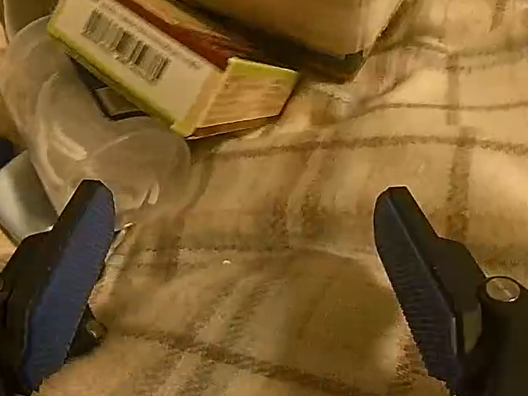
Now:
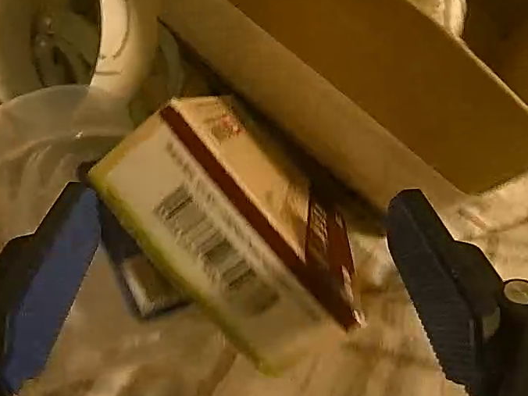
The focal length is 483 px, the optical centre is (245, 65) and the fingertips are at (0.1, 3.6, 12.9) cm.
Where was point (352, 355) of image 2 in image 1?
[290, 154]
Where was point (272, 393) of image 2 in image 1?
[227, 199]
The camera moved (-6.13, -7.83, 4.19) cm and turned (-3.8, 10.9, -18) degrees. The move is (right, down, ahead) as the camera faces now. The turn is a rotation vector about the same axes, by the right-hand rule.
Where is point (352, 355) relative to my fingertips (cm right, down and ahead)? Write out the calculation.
In image 1: (290, 154)
Lens distortion: too large to triangulate
Estimated depth ~ 13.9 cm
Right of the camera ~ 3.6 cm
Down from the camera ~ 9.8 cm
Offset = (right, down, depth) - fingertips = (3.6, 9.8, 13.9) - (0.1, 3.6, 12.9) = (3.5, 6.2, 1.0) cm
If I closed now, would that point be between the fingertips? no
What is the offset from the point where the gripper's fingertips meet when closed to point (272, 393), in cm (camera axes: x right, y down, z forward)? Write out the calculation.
In image 1: (227, 199)
Lens distortion: too large to triangulate
Estimated depth ~ 13.2 cm
Right of the camera ~ 0.9 cm
Down from the camera ~ 10.8 cm
Offset = (right, down, depth) - fingertips = (0.9, 10.8, 13.2) - (0.1, 3.6, 12.9) = (0.8, 7.2, 0.3) cm
If I closed now, would that point be between the fingertips? no
